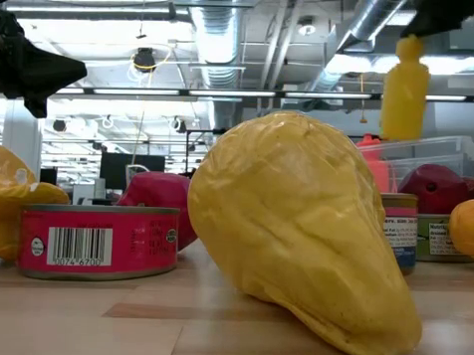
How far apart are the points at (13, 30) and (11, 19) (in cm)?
1.5
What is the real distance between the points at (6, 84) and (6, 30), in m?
0.07
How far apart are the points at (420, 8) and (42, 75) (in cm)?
52.8
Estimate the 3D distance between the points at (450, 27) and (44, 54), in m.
0.62
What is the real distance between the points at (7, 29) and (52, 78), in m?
0.09
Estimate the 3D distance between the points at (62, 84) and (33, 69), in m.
0.04
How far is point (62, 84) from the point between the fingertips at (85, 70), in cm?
3.6
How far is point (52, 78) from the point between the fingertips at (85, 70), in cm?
4.5
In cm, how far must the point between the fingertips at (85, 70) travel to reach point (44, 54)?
5.0
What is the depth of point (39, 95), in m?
0.44
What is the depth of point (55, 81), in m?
0.44
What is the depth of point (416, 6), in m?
0.47
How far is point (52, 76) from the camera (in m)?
0.41
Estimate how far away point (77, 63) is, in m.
0.43
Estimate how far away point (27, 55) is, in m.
0.41
